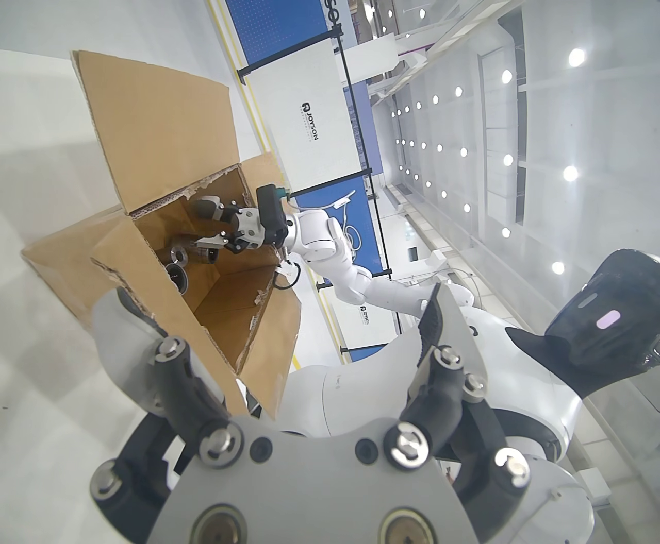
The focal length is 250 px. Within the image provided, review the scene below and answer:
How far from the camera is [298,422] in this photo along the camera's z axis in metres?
0.561

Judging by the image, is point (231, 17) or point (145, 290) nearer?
point (145, 290)

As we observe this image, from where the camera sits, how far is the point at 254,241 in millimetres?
454

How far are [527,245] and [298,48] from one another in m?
5.185

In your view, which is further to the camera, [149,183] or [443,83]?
[443,83]

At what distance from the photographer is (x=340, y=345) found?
404.8cm

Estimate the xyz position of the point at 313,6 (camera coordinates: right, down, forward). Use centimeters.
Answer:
(-1.2, -264.6, 223.3)

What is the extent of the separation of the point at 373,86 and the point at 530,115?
11.482 ft

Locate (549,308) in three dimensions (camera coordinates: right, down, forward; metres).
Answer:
(4.233, 0.565, 4.214)

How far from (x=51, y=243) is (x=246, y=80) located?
3.290 meters

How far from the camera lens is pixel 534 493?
0.267m

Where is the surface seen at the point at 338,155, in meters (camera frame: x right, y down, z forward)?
(0.277, -1.432, 2.889)

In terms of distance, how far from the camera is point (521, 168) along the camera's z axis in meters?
4.380

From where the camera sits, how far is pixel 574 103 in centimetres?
316.6

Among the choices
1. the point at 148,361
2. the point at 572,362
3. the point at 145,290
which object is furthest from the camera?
the point at 572,362

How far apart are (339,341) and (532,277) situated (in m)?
4.124

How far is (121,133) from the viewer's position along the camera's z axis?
0.195 meters

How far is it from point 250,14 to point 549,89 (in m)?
4.434

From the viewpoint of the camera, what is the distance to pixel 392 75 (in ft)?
18.675

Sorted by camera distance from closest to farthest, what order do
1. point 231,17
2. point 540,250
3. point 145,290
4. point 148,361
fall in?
point 148,361, point 145,290, point 231,17, point 540,250

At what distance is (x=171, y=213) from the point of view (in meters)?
0.474

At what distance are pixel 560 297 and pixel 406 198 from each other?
14.254 feet

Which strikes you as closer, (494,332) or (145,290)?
(145,290)
